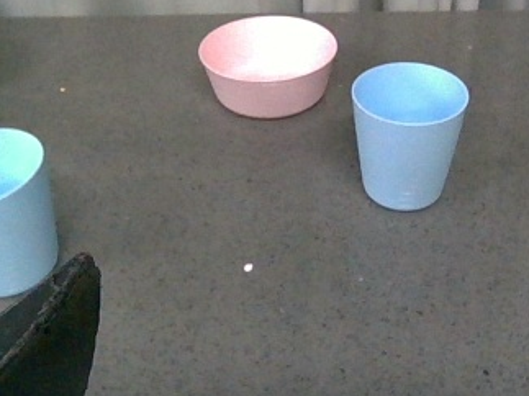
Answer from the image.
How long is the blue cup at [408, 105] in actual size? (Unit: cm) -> 10 cm, roughly.
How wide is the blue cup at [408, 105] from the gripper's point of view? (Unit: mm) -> Just about 65 mm.
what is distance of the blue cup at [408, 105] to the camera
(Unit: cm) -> I'd say 47 cm.
